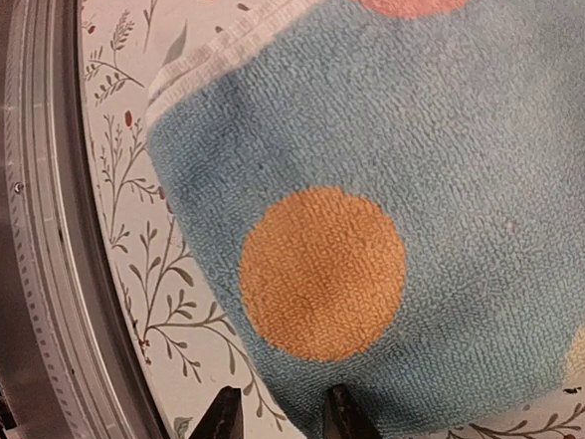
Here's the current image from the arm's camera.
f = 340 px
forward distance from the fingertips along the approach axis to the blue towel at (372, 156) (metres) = 0.016
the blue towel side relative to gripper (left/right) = right
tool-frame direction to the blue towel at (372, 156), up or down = up
